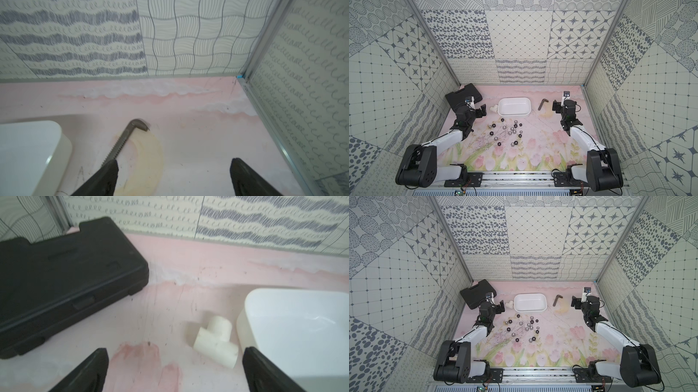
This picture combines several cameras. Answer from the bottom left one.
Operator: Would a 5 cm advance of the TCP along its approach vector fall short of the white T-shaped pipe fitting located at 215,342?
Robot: yes
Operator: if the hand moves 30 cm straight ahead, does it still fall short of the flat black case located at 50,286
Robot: no
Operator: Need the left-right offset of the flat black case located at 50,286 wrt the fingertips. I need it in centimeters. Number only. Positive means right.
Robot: -19.6
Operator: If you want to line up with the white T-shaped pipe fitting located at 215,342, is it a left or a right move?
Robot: right
